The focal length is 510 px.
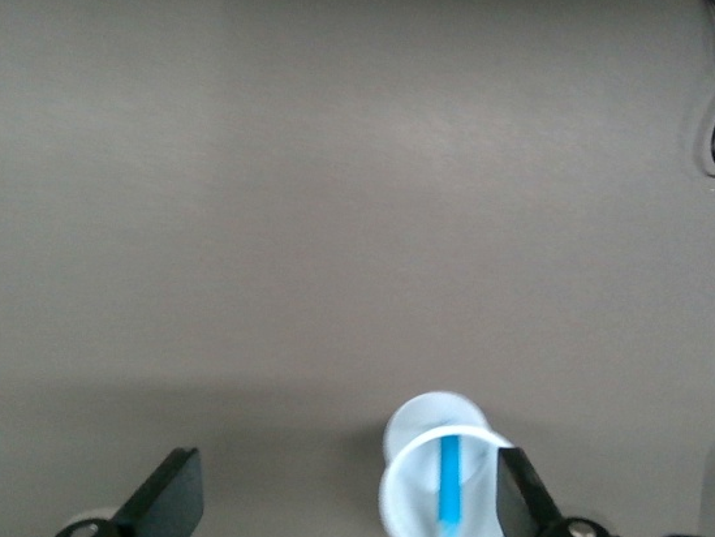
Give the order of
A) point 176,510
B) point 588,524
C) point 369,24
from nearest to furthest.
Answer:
point 588,524, point 176,510, point 369,24

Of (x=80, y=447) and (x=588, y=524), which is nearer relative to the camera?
(x=588, y=524)

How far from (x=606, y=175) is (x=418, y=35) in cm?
18.0

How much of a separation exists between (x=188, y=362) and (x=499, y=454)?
12.19 inches

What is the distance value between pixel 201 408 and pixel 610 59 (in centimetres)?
41.9

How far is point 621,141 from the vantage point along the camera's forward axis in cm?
38.7

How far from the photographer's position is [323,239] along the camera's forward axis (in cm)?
39.2

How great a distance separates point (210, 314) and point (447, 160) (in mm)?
219

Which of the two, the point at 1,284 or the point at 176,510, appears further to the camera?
the point at 1,284

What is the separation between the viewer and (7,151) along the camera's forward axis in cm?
39.3

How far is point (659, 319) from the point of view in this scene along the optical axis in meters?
0.39

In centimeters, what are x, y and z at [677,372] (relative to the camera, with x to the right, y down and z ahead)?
(25.7, 8.3, 39.1)

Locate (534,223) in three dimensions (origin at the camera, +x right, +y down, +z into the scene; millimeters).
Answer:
(138, -35, 390)

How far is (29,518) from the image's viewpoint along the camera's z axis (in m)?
0.40

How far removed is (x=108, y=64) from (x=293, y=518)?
1.250 feet

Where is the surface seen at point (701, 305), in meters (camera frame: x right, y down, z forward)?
(0.274, 0.030, 0.390)

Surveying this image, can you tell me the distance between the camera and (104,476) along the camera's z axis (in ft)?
1.31

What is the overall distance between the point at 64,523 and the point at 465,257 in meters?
0.39

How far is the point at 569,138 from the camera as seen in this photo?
0.39 m

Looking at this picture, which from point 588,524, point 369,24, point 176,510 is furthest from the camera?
point 369,24

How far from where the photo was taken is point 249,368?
395 millimetres

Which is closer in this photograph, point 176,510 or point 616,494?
point 176,510

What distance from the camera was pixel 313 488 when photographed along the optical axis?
1.304 feet
